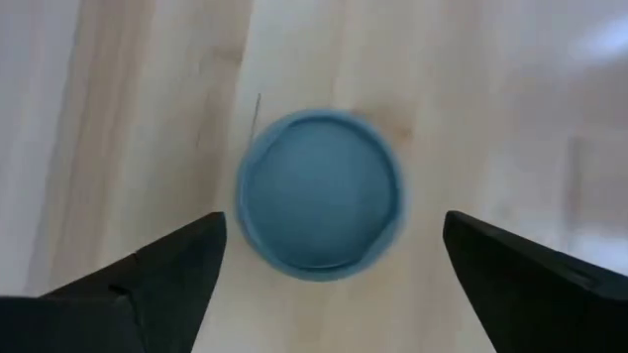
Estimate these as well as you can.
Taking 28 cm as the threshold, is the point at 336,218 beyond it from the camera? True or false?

False.

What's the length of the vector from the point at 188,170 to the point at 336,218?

Roughly 7.4 cm.

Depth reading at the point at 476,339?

Roughly 16.0 cm.

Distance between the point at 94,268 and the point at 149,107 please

Roughly 7.7 cm.

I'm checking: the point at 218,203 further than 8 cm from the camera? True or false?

True.

